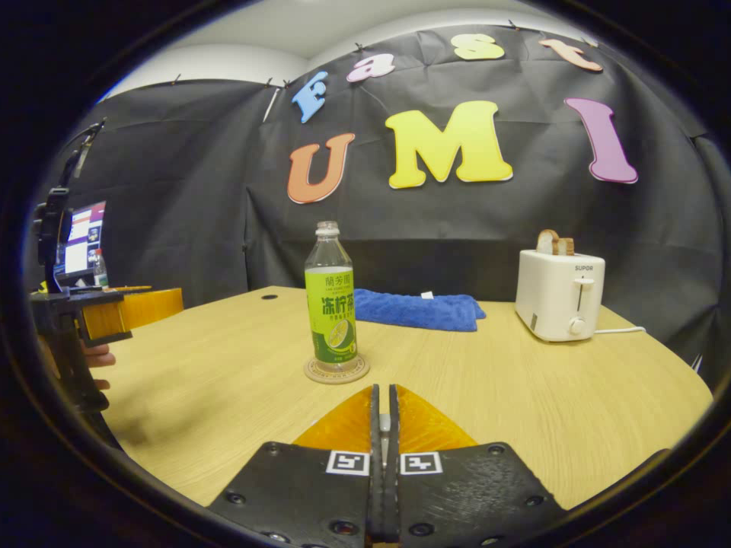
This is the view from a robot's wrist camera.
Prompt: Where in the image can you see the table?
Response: 508,396

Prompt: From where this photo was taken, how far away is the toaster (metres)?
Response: 0.290 metres.

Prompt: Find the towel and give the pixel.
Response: 416,310

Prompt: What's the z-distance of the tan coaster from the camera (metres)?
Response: 0.290 metres.

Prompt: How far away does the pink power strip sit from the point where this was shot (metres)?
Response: Not in frame.

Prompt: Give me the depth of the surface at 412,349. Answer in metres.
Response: 0.357 metres.

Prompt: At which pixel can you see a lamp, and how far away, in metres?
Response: Not in frame.

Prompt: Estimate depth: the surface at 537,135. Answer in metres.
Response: 0.406 metres.

